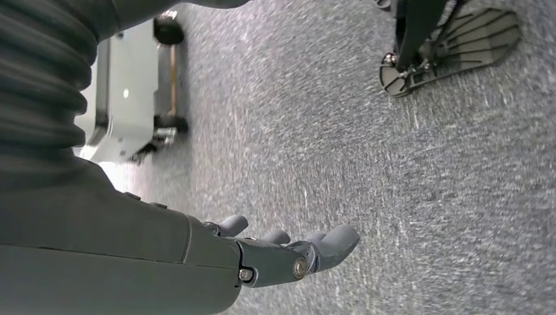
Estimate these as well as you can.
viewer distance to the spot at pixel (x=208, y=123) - 60 centimetres
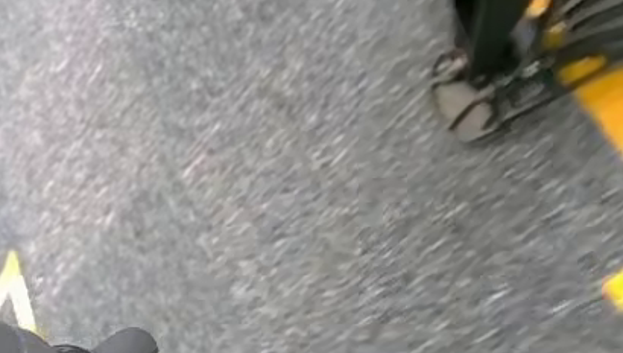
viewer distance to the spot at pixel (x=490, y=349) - 29 centimetres
